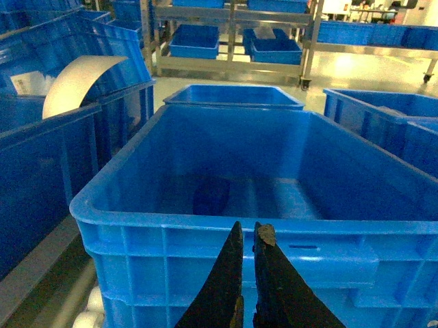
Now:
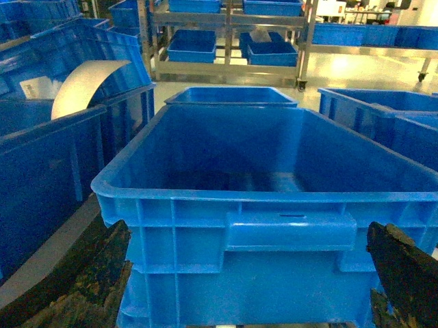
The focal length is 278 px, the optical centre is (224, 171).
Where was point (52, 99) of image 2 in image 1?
[44, 96]
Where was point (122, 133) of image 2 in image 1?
[119, 132]
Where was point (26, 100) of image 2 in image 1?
[16, 96]
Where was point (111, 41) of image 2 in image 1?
[109, 35]
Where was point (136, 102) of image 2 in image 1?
[134, 100]
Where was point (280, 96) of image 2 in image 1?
[285, 96]
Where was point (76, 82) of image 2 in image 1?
[68, 78]
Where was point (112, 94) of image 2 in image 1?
[108, 92]
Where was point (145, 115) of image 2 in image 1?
[144, 113]
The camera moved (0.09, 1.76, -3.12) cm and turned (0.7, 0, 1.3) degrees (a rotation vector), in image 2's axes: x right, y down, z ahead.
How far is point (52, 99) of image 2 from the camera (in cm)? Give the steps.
Same point in image 1: (44, 96)
Lens distortion: small
Without the rotation = (44, 96) rotated by (-0.7, 0, -1.3) degrees = (43, 104)
Disparity in x = 43 - 52 = -9 px, too small to triangulate
Depth ≈ 60.3 cm
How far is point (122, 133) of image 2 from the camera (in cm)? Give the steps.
Same point in image 1: (119, 132)
Lens distortion: small
Without the rotation = (119, 132) rotated by (-0.7, 0, -1.3) degrees = (118, 138)
Disparity in y = 138 - 133 = 5 px, too small to triangulate
Depth ≈ 72.8 cm
